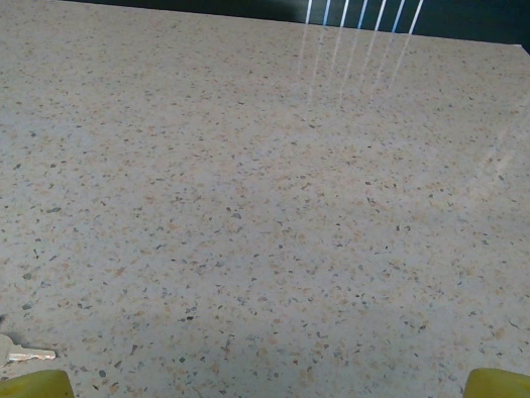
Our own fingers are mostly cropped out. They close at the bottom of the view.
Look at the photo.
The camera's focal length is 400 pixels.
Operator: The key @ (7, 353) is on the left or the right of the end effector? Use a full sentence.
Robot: To line up with the key @ (7, 353), the gripper must shift left.
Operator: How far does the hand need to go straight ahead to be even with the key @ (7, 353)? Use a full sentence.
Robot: To be level with the key @ (7, 353), the gripper must still advance 59 millimetres.
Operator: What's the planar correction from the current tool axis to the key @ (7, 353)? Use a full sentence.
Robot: The alignment correction needed for the key @ (7, 353) in the end effector's frame is 109 millimetres left and 43 millimetres down.
